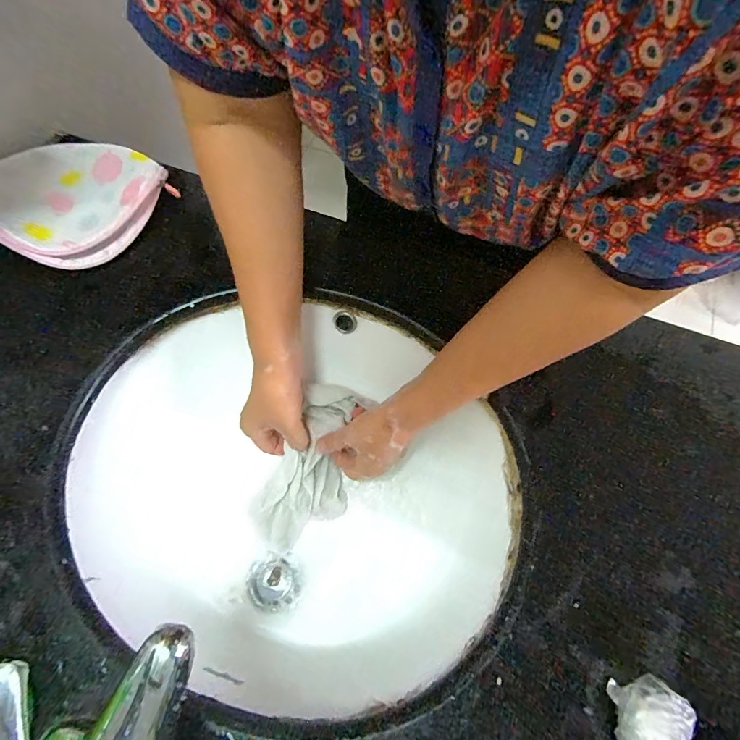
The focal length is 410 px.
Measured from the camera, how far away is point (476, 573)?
41.5 cm

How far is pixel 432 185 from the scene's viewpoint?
0.294m

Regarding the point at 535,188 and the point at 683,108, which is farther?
the point at 535,188

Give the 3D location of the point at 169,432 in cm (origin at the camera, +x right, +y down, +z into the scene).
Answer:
(-23.8, 7.5, 49.4)

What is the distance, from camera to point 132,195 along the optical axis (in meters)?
0.469

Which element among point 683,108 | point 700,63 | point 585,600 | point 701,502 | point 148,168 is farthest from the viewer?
point 148,168

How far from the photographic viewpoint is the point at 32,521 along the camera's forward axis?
0.355 m

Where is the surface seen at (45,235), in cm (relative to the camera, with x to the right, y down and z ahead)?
(-34.4, -14.2, 43.9)

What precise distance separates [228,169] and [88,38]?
1.290 ft

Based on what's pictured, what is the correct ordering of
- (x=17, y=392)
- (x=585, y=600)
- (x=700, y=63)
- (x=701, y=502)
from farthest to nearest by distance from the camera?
(x=17, y=392) > (x=701, y=502) > (x=585, y=600) > (x=700, y=63)

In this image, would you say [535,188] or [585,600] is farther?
[585,600]

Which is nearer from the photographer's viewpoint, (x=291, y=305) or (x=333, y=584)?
(x=291, y=305)

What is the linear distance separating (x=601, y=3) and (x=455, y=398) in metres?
0.259

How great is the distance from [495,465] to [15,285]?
543 mm

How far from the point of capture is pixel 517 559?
0.350 m

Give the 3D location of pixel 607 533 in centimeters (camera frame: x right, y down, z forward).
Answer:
(20.5, 14.0, 35.7)

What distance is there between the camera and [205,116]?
1.020ft

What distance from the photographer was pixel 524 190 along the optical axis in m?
0.250

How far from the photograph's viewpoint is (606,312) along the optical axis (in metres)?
0.291

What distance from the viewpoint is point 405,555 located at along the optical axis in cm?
45.9

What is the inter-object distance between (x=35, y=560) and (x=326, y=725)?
268mm

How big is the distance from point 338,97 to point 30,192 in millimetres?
406

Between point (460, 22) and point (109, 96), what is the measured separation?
58.9 centimetres
